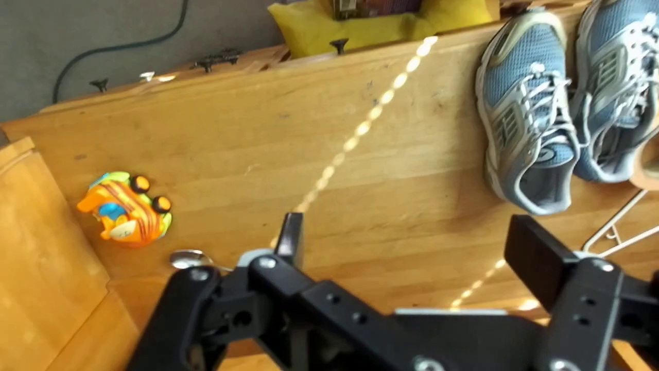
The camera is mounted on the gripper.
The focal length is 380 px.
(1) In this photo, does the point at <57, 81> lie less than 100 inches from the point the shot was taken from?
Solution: yes
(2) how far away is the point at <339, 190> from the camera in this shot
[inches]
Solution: roughly 23.2 inches
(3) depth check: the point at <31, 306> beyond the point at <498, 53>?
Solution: yes
